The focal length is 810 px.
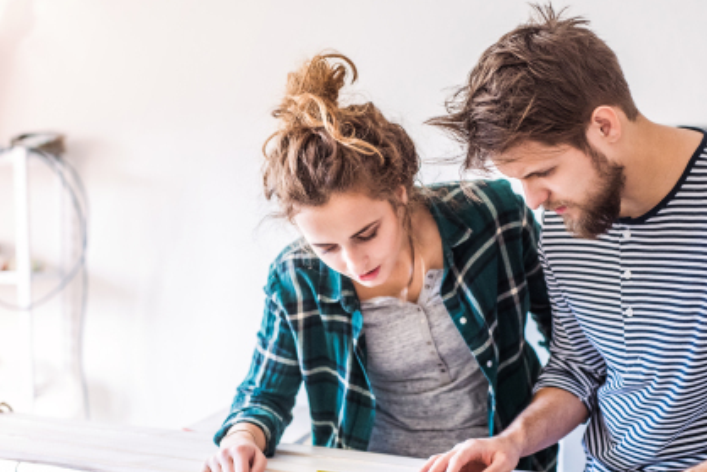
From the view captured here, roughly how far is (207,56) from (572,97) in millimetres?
2365

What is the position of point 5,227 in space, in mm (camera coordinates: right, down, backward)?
(-1419, -33, -3332)

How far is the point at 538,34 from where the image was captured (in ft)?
3.64

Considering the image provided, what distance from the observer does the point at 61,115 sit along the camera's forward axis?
10.8 feet

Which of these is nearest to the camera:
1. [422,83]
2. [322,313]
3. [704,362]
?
[704,362]

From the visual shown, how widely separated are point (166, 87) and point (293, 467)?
2.30 meters

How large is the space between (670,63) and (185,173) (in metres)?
1.86

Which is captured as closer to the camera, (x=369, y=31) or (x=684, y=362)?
(x=684, y=362)

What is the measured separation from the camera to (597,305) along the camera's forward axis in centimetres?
121

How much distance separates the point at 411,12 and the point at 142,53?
3.53 feet

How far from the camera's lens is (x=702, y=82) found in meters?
2.85

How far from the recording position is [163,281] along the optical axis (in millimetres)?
3236

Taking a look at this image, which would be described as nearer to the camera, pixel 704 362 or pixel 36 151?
pixel 704 362

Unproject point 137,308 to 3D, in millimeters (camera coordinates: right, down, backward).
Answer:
(-867, 294, -3253)

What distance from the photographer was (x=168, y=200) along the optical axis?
3.23m

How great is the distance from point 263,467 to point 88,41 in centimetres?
254

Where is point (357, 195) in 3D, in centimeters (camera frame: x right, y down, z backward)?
(1, -6, -123)

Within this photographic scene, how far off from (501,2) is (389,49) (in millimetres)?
446

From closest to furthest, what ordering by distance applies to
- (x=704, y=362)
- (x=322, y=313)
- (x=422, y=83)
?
(x=704, y=362)
(x=322, y=313)
(x=422, y=83)

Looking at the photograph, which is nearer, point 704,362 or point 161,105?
point 704,362

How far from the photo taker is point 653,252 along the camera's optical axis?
114 centimetres

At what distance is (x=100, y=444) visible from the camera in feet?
4.56

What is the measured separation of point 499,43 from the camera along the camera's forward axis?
1.14 meters
